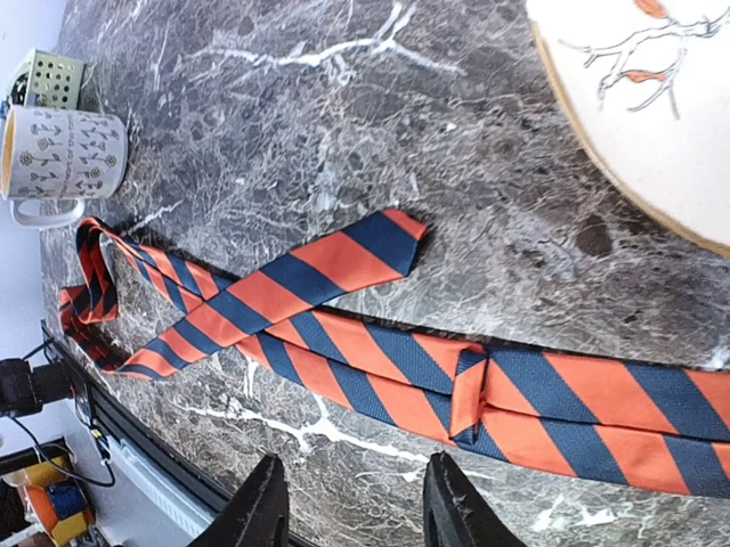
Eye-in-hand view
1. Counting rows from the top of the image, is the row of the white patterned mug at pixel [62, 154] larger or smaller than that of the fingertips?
Smaller
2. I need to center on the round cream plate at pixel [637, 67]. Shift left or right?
Right
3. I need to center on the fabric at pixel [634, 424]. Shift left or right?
Right
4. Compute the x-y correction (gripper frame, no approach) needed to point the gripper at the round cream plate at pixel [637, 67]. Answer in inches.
Right 4.2 in; up 4.4 in
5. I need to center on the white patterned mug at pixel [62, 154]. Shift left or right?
Left
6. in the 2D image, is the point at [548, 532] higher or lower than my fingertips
Lower
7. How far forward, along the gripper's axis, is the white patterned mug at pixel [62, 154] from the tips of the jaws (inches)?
Around 8.3 in
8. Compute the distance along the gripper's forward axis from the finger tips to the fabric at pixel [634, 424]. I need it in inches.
Around 1.1 in
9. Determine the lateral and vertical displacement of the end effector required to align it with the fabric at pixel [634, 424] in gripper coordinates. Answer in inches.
Right 4.7 in; down 1.0 in
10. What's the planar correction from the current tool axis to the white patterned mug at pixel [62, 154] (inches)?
Left 9.8 in; up 2.7 in
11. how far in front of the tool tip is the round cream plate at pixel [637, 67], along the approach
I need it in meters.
Around 0.069 m
